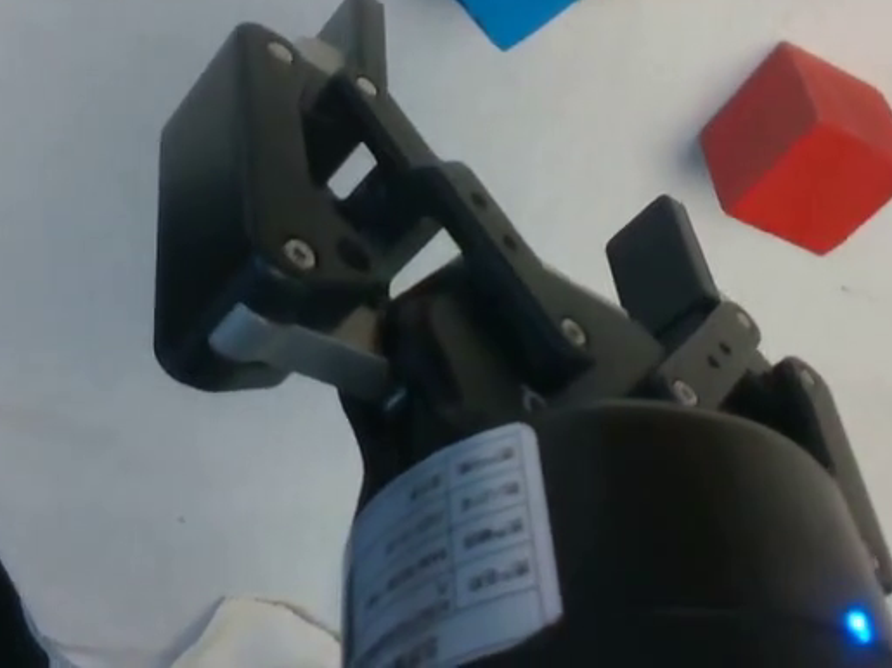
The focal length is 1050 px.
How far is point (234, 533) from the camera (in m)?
0.64
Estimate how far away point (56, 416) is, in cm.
57.0
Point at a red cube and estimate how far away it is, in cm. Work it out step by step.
Pixel: (809, 149)
Endpoints: (737, 94), (874, 213)
Size in pixels = √((874 - 737)² + (213 - 94)²) = 181 px
Real size ≈ 6.6 cm
Depth = focal length × real size / size in pixels = 1050 × 6.6 / 181 = 38.3 cm
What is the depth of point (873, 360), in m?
0.51
